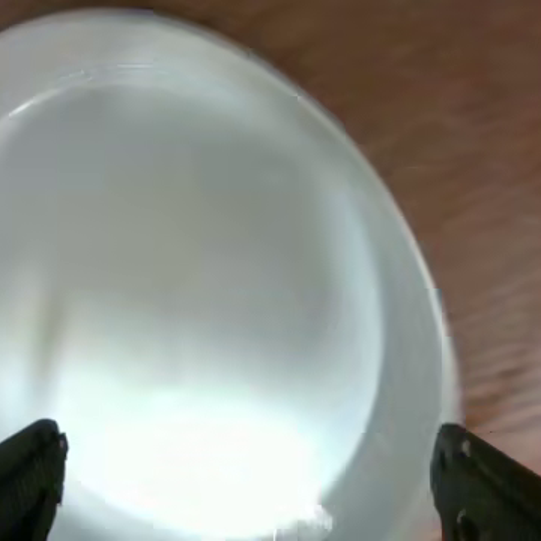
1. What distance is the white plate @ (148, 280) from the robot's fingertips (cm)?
8.9
